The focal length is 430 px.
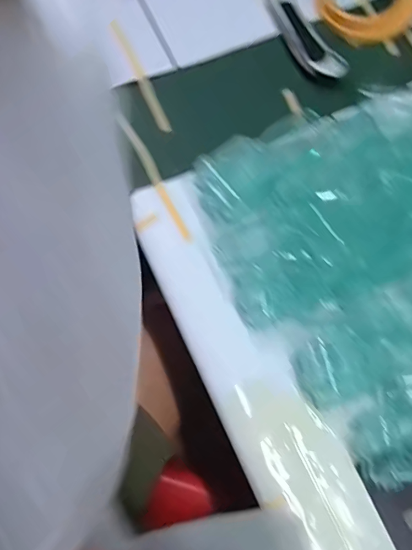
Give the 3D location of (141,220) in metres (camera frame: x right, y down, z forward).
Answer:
(-0.060, -0.050, 0.404)

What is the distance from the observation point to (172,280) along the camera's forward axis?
39.7 cm

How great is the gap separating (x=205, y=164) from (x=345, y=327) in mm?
182

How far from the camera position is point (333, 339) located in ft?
1.171

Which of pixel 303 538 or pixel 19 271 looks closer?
pixel 19 271

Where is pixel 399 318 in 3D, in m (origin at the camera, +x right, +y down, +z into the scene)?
(0.165, 0.038, 0.362)

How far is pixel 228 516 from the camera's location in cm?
26.7

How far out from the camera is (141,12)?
1.636 ft

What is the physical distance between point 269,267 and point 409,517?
236 millimetres

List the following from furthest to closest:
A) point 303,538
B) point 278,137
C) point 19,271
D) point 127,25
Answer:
point 127,25 → point 278,137 → point 303,538 → point 19,271

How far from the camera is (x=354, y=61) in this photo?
1.516 feet

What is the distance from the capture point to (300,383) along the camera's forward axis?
0.359m

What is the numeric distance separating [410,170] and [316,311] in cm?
13.9

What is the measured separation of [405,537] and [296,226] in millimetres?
269

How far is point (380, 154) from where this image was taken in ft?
1.222

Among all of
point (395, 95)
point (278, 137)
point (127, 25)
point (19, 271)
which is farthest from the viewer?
point (127, 25)

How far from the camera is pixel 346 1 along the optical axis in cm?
48.6

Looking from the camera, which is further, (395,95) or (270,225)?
(395,95)

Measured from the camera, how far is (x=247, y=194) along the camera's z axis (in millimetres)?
375

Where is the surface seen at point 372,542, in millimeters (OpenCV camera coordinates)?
(136, 218, 334)

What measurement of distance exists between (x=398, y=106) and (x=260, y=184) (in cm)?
17.2

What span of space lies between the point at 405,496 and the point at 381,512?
0.076 ft
